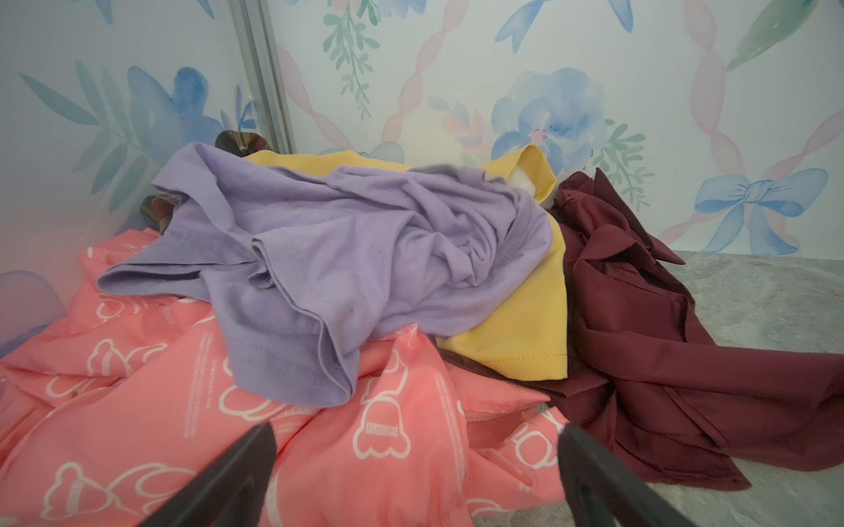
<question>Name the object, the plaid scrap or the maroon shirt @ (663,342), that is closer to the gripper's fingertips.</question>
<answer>the maroon shirt</answer>
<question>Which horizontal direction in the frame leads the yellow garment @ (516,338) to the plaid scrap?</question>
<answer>left</answer>
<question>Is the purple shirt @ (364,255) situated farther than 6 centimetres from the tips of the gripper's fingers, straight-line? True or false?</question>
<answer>true</answer>
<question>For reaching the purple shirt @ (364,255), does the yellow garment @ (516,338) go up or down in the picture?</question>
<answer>up</answer>
